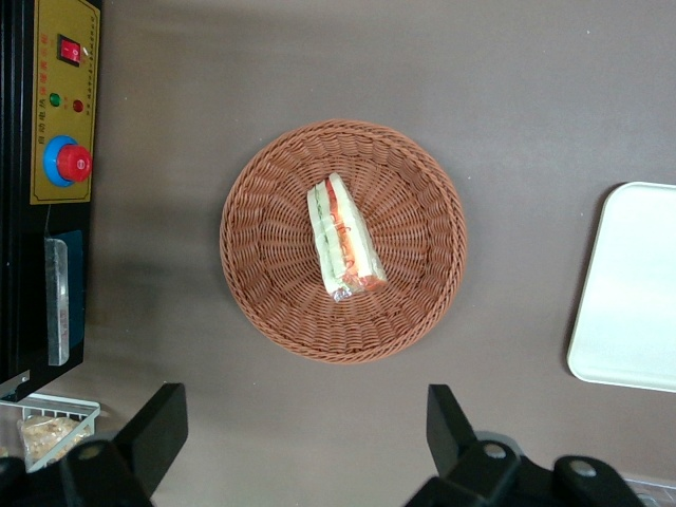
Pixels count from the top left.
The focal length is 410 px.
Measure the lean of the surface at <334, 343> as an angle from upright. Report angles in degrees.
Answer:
36 deg.
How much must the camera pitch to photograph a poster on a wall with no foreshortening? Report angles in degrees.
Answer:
78 deg.
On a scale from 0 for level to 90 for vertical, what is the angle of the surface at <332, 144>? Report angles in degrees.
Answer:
59 deg.
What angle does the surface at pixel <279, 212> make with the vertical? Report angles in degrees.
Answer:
88 deg.
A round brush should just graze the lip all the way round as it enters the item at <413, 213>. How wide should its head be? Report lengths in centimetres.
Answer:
27.4cm.
